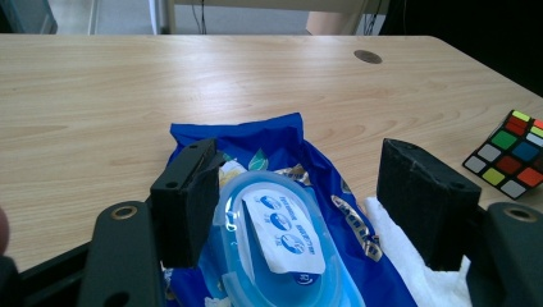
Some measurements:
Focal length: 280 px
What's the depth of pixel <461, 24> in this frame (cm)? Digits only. 103.2
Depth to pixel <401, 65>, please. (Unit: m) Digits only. 0.463
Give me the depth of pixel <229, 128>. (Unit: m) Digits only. 0.235
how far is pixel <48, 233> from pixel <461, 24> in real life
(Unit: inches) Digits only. 52.1
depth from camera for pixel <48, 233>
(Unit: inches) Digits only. 7.0
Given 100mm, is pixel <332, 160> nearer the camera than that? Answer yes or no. no
